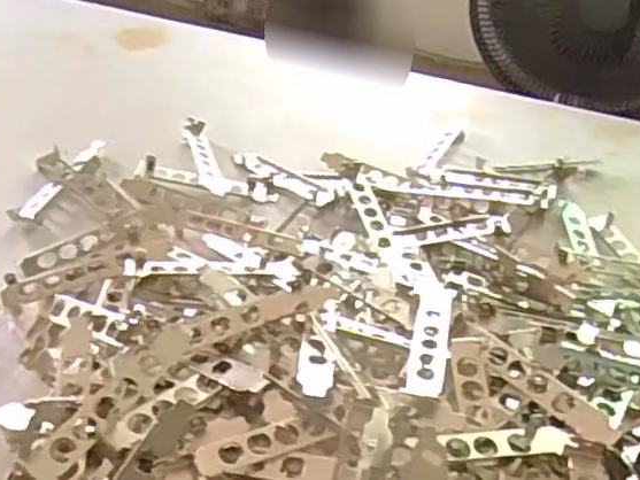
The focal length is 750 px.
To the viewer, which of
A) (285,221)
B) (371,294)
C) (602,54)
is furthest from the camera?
(602,54)

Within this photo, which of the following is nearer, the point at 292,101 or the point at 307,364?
the point at 307,364

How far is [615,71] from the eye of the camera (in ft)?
3.48

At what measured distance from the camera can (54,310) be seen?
1.658ft

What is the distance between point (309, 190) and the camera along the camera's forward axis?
0.62 metres

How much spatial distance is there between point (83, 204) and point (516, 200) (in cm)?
35.8

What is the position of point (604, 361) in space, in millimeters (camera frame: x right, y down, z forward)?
(177, 75, 467)

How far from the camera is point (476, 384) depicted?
425 millimetres

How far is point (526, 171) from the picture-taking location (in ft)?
2.22

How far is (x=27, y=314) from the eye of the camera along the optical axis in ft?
1.68

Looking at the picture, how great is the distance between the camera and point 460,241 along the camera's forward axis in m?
0.57

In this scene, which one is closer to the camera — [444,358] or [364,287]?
[444,358]

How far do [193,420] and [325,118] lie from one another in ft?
1.35

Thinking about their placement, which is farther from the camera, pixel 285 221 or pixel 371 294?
pixel 285 221

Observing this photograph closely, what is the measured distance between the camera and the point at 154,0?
8.227 feet

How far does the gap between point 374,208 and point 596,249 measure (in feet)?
0.59

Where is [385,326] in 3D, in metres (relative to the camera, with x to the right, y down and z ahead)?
(0.042, 0.055, 0.479)

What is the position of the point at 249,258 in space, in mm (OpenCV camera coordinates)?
(-52, 14, 558)

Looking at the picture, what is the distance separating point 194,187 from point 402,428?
309 mm

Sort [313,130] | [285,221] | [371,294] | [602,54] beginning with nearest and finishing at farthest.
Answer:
[371,294], [285,221], [313,130], [602,54]

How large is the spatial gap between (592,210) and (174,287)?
0.35 metres

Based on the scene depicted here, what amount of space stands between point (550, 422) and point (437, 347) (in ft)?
0.25

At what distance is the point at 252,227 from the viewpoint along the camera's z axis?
59.1 cm
